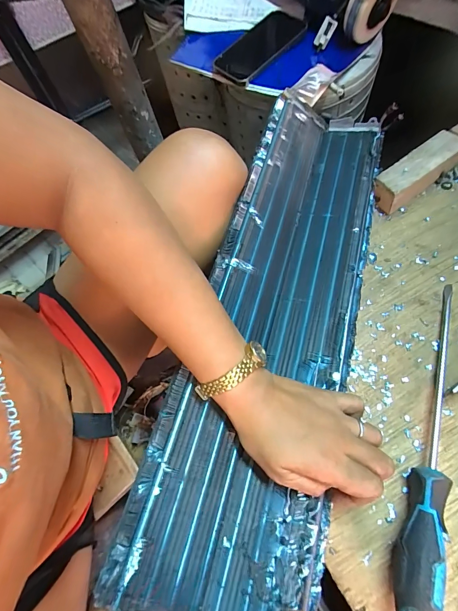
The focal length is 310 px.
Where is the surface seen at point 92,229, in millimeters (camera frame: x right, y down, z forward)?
(-97, -54, 221)

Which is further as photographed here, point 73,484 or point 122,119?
point 122,119

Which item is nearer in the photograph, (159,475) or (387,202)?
(159,475)

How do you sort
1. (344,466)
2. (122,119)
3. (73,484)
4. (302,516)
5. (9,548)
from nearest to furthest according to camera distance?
(9,548) < (344,466) < (302,516) < (73,484) < (122,119)

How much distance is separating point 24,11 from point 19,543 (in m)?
1.053

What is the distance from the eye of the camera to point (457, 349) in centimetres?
31.6

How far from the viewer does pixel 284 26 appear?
1.857 ft

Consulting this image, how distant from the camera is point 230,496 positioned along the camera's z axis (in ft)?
0.897

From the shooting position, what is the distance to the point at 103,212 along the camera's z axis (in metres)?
0.215

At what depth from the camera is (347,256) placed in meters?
0.357

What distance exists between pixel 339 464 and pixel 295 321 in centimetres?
14.5

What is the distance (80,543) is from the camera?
37.6cm

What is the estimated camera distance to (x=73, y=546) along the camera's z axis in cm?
36.6

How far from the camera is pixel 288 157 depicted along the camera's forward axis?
16.02 inches

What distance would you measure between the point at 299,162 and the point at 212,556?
443 mm

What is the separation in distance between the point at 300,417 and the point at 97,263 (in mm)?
203

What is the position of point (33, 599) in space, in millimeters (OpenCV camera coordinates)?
(-195, 294, 309)

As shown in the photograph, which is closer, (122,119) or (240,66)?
(122,119)

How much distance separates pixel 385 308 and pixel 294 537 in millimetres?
243

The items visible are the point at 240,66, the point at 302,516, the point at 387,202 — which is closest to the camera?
the point at 302,516

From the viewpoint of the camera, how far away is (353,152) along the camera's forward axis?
42.8 centimetres

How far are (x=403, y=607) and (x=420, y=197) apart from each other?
42.2 cm

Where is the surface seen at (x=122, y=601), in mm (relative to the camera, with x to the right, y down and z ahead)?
(-75, 211, 220)
